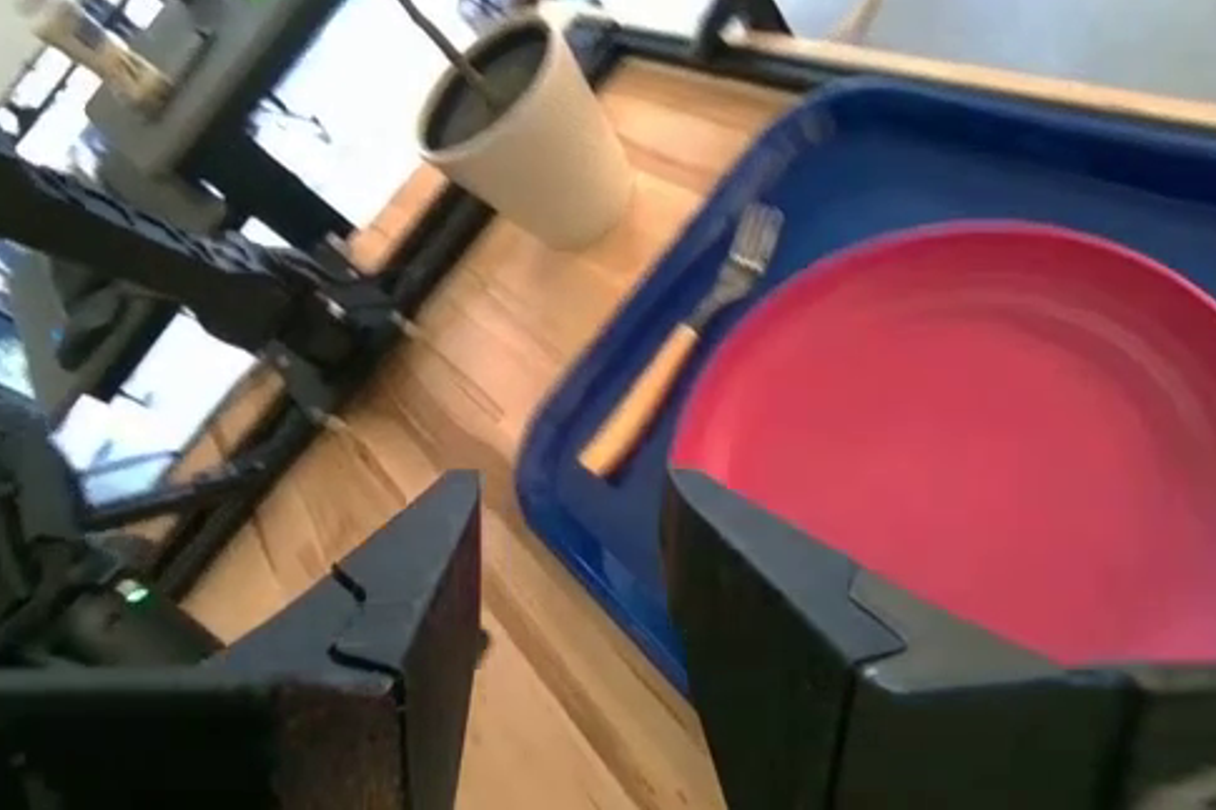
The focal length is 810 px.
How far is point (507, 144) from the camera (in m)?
0.535
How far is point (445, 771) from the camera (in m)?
0.076
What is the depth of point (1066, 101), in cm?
43.0
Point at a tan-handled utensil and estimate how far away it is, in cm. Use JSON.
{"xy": [613, 445], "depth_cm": 50.8}
